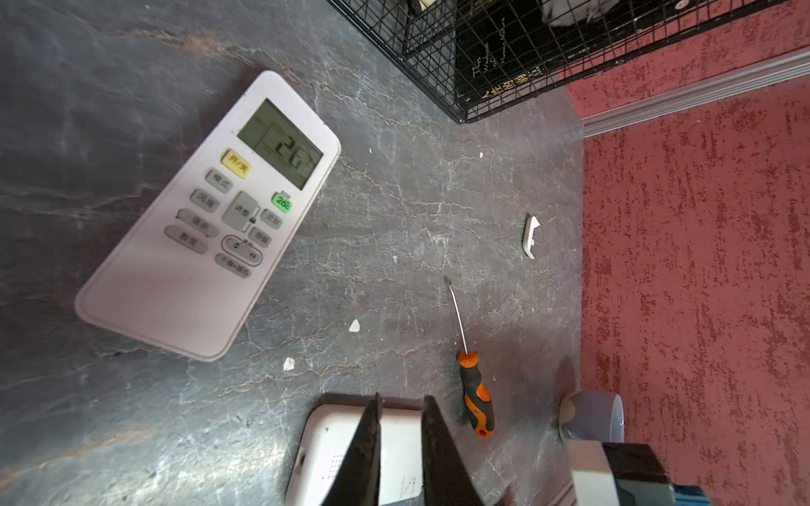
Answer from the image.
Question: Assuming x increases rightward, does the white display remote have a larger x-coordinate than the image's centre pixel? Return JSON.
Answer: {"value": "no"}

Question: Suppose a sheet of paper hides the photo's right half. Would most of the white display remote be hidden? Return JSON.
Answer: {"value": "no"}

